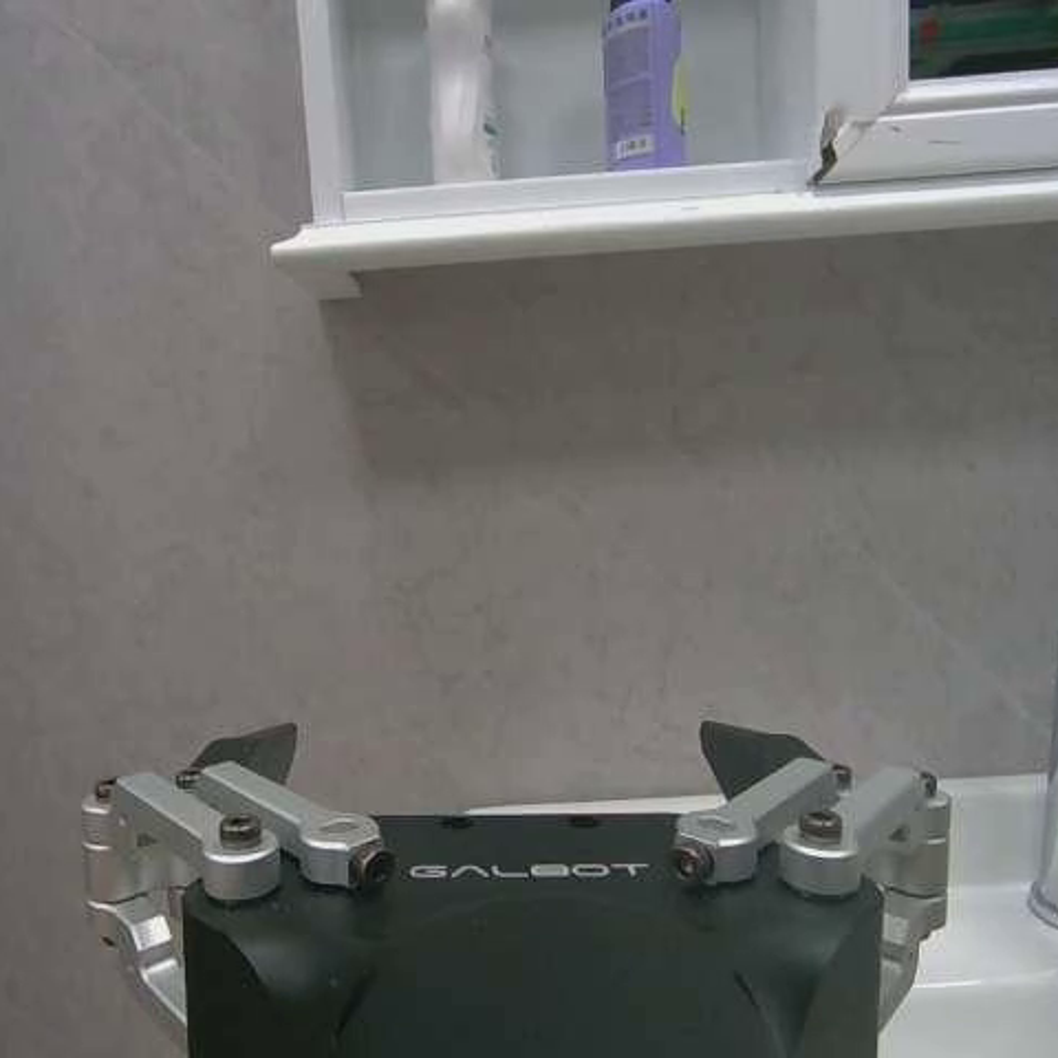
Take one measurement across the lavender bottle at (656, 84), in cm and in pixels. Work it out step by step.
Actual size ≈ 4.2 cm
Edges: (607, 86), (684, 83)
Size in the image = √((684 - 607)² + (86 - 83)²) = 77 px
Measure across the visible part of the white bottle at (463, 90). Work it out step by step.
Actual size ≈ 3.4 cm
Edges: (433, 92), (492, 89)
Size in the image = √((492 - 433)² + (92 - 89)²) = 59 px
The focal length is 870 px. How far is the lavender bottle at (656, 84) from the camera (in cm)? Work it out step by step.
Distance = focal length × actual size / size in the image = 870 × 4.2 / 77 = 47.5 cm
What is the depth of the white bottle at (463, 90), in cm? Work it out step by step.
Distance = focal length × actual size / size in the image = 870 × 3.4 / 59 = 50.1 cm
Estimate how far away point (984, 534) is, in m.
0.583
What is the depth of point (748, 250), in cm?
56.5
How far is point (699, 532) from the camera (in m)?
0.588
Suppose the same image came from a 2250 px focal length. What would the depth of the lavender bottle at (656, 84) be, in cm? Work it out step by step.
Distance = focal length × actual size / size in the image = 2250 × 4.2 / 77 = 122.7 cm
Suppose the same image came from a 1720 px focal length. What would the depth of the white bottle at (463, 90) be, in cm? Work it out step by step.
Distance = focal length × actual size / size in the image = 1720 × 3.4 / 59 = 99.1 cm
